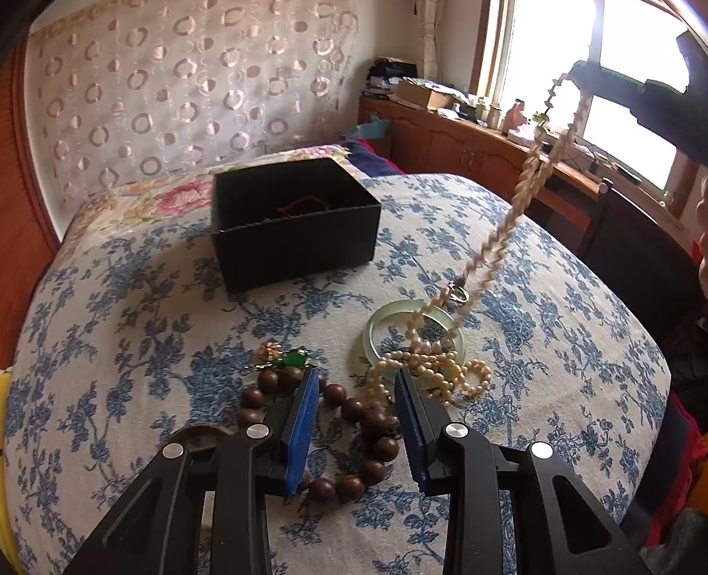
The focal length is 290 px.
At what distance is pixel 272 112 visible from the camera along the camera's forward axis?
1.708 metres

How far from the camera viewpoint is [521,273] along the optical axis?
26.9 centimetres

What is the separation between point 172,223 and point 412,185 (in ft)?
1.076

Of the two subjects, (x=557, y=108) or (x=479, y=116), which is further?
(x=479, y=116)

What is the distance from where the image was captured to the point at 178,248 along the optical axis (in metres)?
0.253

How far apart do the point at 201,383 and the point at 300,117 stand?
2128 millimetres

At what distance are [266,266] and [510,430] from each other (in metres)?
0.206

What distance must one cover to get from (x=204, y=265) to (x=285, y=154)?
121.7 centimetres

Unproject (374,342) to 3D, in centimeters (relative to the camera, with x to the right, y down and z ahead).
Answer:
(1.4, 3.7, 19.2)

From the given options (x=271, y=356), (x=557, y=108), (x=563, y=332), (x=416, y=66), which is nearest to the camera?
(x=271, y=356)

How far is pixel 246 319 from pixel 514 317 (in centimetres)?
21.6

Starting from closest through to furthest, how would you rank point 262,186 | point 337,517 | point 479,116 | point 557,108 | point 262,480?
1. point 262,480
2. point 337,517
3. point 262,186
4. point 557,108
5. point 479,116

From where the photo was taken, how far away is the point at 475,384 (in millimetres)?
172

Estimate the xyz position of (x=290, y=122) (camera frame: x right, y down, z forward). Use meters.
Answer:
(-0.457, -1.205, 1.809)

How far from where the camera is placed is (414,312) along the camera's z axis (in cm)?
21.4

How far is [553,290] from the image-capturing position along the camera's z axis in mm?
255

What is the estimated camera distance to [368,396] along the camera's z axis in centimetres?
16.1

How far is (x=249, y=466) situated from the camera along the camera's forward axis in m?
0.061

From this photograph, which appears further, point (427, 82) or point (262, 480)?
point (427, 82)

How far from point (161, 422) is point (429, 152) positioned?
5.889 ft

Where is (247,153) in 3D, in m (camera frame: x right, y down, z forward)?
(-0.765, -0.982, 1.825)

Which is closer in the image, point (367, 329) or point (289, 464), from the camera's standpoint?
point (289, 464)

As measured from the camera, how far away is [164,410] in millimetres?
137
